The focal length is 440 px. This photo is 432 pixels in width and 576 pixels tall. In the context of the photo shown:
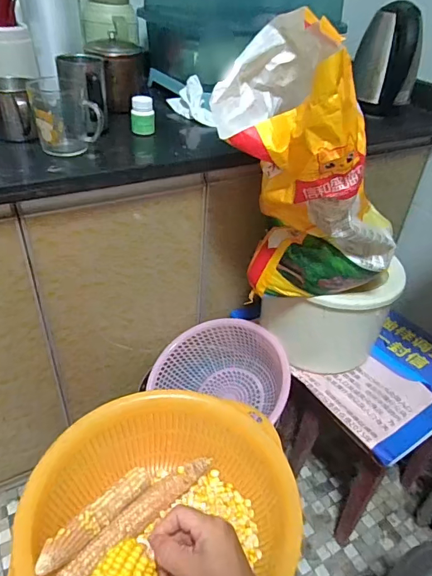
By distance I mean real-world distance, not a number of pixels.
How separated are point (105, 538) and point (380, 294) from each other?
0.609 metres

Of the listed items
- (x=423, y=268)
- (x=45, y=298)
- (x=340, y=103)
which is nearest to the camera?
(x=340, y=103)

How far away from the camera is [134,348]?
104.5 cm

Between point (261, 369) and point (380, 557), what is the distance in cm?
53.9

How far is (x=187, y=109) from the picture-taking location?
3.089 ft

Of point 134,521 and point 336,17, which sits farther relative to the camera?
point 336,17

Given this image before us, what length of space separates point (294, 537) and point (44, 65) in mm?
967

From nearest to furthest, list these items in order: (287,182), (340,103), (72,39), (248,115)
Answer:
1. (340,103)
2. (287,182)
3. (248,115)
4. (72,39)

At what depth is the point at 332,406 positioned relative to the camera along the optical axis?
88.2 cm

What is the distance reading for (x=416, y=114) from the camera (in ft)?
3.591

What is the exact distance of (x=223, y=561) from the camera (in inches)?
13.98

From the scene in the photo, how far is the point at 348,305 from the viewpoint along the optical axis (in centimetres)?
81.3

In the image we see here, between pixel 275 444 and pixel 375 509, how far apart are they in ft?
2.460

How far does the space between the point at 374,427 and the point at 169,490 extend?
467 millimetres

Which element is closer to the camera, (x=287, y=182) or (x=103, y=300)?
(x=287, y=182)

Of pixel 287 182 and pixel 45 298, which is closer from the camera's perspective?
pixel 287 182

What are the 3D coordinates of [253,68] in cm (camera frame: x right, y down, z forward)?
(6.1, -35.4, 70.6)

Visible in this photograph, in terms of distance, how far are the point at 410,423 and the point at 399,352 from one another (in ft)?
0.640

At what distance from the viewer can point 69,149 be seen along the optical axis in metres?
0.771

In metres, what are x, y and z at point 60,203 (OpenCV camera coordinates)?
(-0.261, -0.142, 0.741)

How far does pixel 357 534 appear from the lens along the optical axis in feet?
3.479

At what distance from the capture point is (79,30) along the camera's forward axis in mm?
955

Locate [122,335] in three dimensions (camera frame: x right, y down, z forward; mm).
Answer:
(-216, 111, 1017)
